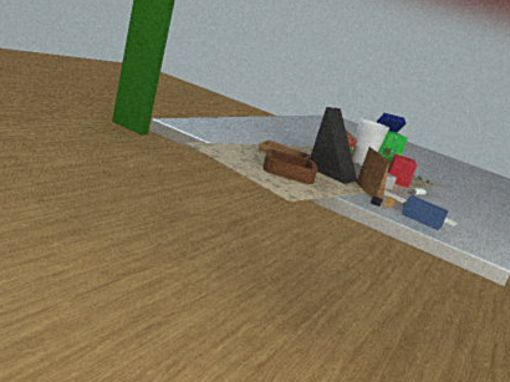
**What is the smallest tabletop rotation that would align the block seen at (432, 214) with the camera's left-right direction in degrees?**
35 deg

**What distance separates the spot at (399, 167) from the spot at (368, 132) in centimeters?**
10.4 cm

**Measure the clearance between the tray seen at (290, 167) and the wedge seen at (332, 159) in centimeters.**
4.0 cm

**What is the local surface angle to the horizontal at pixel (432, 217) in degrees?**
89 deg

